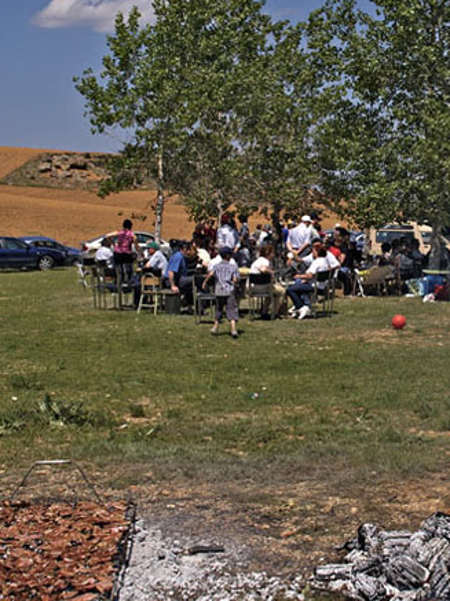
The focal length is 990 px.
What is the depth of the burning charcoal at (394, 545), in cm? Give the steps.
Endpoints: (380, 535), (412, 535)
True size ~ 20.6 cm
Size in the image = 412 - 380 = 32 px
Distance = focal length * true size / size in the image = 990 * 20.6 / 32 = 637.3 cm
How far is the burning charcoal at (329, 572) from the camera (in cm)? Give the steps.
Endpoints: (312, 574), (350, 570)
True size ~ 23.2 cm
Size in the image = sqrt((350 - 312)**2 + (574 - 570)**2) = 38 px
Distance = focal length * true size / size in the image = 990 * 23.2 / 38 = 604.4 cm
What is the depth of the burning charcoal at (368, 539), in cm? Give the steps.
Endpoints: (369, 523), (369, 554)
True size ~ 20.4 cm
Size in the image = 554 - 523 = 31 px
Distance = focal length * true size / size in the image = 990 * 20.4 / 31 = 651.5 cm
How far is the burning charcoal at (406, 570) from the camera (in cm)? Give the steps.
Endpoints: (386, 562), (424, 584)
True size ~ 26.0 cm
Size in the image = sqrt((424 - 386)**2 + (584 - 562)**2) = 44 px
Distance = focal length * true size / size in the image = 990 * 26.0 / 44 = 585.0 cm
